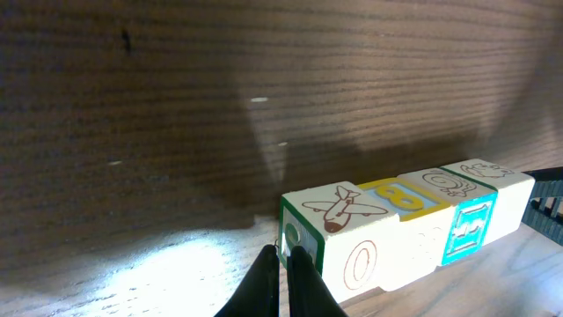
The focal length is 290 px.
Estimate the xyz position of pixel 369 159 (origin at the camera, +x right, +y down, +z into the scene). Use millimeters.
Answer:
(37, 0, 124)

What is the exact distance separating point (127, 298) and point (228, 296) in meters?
0.036

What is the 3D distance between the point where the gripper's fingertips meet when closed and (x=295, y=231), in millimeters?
11

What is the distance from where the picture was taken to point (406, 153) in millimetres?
134

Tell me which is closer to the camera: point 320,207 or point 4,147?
point 4,147

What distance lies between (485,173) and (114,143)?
15.3 centimetres

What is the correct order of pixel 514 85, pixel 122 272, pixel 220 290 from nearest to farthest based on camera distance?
pixel 122 272, pixel 220 290, pixel 514 85

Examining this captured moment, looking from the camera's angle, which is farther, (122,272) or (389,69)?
(389,69)

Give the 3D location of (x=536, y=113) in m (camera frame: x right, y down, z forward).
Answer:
(0.163, -0.030, 0.182)

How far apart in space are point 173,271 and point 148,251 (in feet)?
0.041

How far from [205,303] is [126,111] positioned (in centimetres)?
7.6

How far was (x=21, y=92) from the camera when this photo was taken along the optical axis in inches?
2.52

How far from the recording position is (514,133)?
178mm

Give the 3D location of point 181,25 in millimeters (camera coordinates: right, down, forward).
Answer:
(-27, -35, 75)

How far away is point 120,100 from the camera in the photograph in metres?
0.073

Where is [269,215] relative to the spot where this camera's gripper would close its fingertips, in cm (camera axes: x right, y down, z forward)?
(-0.4, -1.3, 1.3)

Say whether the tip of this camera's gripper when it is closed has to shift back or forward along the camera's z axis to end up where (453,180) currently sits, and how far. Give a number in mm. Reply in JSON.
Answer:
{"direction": "forward", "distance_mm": 32}

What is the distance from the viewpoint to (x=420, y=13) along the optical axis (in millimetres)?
111

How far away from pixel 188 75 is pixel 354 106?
62mm

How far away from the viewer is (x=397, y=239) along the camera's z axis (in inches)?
3.75

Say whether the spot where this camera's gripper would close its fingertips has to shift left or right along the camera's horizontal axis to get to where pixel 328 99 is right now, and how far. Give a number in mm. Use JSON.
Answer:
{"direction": "right", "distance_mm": 17}

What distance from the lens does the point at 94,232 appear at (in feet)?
0.265

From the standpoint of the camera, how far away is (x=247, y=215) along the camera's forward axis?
10.3 centimetres

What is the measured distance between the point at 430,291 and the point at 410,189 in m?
0.119

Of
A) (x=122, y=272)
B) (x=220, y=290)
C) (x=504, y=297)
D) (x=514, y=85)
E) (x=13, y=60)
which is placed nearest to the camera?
(x=13, y=60)

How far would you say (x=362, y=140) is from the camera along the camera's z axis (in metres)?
0.118

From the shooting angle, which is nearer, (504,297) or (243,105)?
(243,105)
